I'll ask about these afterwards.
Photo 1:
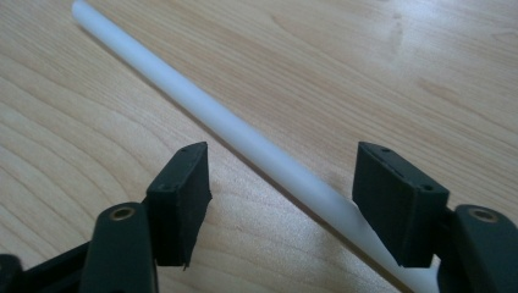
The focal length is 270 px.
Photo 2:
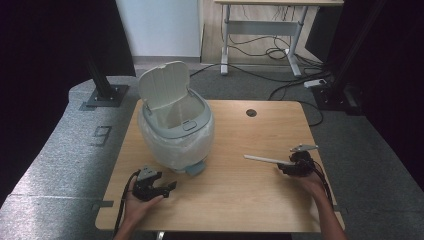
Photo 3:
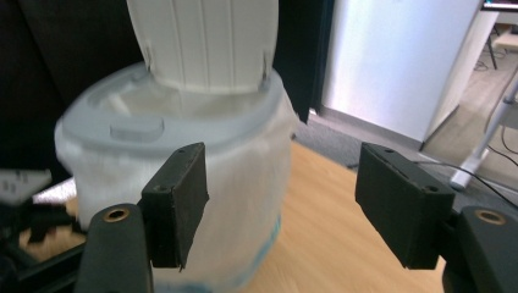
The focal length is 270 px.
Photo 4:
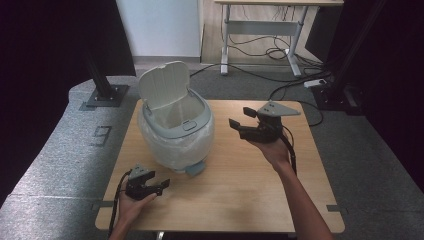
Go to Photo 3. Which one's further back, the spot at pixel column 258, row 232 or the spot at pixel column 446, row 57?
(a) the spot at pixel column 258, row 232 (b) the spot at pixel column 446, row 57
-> b
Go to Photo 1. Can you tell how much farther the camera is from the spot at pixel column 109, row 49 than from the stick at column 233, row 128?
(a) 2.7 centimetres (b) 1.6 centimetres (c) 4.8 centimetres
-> a
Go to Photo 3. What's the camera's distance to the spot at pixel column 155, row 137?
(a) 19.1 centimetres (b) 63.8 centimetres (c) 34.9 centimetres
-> a
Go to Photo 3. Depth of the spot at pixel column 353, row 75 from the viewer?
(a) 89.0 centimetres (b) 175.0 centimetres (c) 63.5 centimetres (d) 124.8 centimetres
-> b
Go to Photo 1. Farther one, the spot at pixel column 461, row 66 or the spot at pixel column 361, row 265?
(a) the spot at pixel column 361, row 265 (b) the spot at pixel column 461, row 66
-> b
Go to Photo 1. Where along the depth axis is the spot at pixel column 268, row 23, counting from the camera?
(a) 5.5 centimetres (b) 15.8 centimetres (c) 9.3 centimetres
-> b
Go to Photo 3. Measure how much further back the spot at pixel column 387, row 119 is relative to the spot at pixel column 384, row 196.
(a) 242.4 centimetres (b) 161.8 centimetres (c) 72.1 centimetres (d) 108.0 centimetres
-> b
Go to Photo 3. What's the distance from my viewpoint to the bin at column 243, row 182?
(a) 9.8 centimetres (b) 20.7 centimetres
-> b
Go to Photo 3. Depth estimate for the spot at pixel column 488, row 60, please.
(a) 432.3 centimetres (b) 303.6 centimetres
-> b
